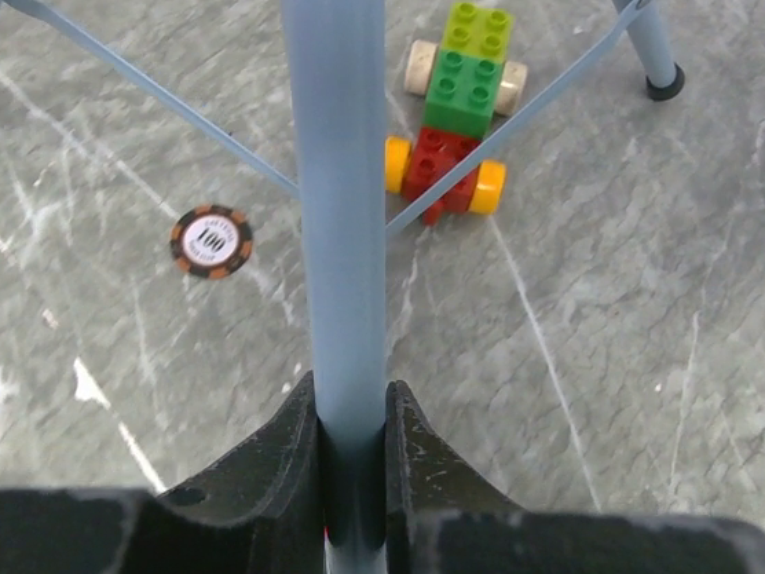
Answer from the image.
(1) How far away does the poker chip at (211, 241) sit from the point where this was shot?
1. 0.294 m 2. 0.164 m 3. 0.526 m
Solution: 1.
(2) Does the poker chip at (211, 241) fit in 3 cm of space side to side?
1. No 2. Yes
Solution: 1.
